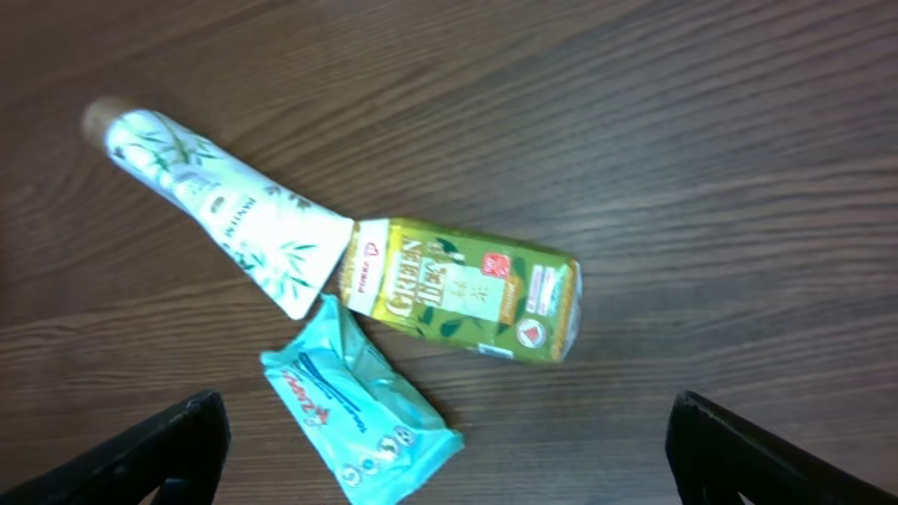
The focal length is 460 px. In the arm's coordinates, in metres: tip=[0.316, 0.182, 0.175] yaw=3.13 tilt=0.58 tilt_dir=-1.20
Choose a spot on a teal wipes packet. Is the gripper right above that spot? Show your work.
Teal wipes packet: pixel (362, 411)
Spot straight below the gripper: (512, 346)
Gap right in the picture: about -0.088 m
Gap up in the picture: about -0.041 m
Picture right, in the arm's axes = (cos(yaw), sin(yaw)) = (cos(3.13), sin(3.13)) = (-1.000, 0.012)
Picture up, in the arm's axes = (-sin(yaw), cos(yaw)) = (-0.012, -1.000)
Move = gap right * picture right + gap up * picture up = -0.088 * (-1.000, 0.012) + (-0.041) * (-0.012, -1.000) = (0.088, 0.040) m
New position = tip + move = (0.316, 0.182) + (0.088, 0.040) = (0.404, 0.222) m
Distance to move = sqrt(0.088^2 + 0.040^2) = 0.097 m
Lined up (within 0.02 m)? 0.097 >= 0.02, so no
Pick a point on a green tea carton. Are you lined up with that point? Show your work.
Green tea carton: pixel (463, 292)
Spot straight below the gripper: (512, 346)
Gap right in the picture: about -0.026 m
Gap up in the picture: about 0.029 m
Picture right, in the arm's axes = (cos(yaw), sin(yaw)) = (cos(3.13), sin(3.13)) = (-1.000, 0.012)
Picture up, in the arm's axes = (-sin(yaw), cos(yaw)) = (-0.012, -1.000)
Move = gap right * picture right + gap up * picture up = -0.026 * (-1.000, 0.012) + 0.029 * (-0.012, -1.000) = (0.026, -0.029) m
New position = tip + move = (0.316, 0.182) + (0.026, -0.029) = (0.342, 0.153) m
Distance to move = sqrt(0.026^2 + (-0.029)^2) = 0.039 m
Lined up (within 0.02 m)? 0.039 >= 0.02, so no
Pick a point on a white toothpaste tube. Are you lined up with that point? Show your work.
White toothpaste tube: pixel (225, 211)
Spot straight below the gripper: (512, 346)
Gap right in the picture: about -0.188 m
Gap up in the picture: about 0.081 m
Picture right, in the arm's axes = (cos(yaw), sin(yaw)) = (cos(3.13), sin(3.13)) = (-1.000, 0.012)
Picture up, in the arm's axes = (-sin(yaw), cos(yaw)) = (-0.012, -1.000)
Move = gap right * picture right + gap up * picture up = -0.188 * (-1.000, 0.012) + 0.081 * (-0.012, -1.000) = (0.187, -0.083) m
New position = tip + move = (0.316, 0.182) + (0.187, -0.083) = (0.503, 0.099) m
Distance to move = sqrt(0.187^2 + (-0.083)^2) = 0.205 m
Lined up (within 0.02 m)? 0.205 >= 0.02, so no
